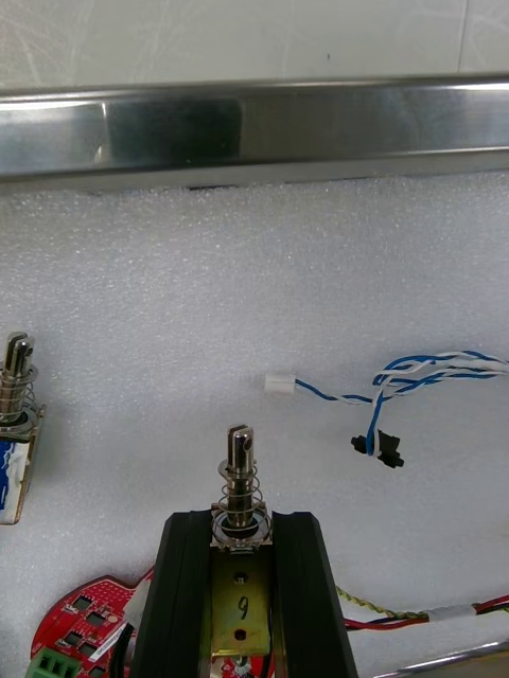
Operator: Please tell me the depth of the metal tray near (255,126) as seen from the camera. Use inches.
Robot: about 2.7 inches
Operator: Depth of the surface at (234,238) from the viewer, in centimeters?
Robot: about 10.0 centimeters
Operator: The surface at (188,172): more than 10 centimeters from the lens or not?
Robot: no
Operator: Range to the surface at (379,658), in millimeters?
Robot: about 193 millimeters
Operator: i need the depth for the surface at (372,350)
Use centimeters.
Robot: about 12.1 centimeters
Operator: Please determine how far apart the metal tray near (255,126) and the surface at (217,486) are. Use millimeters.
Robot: about 106 millimeters
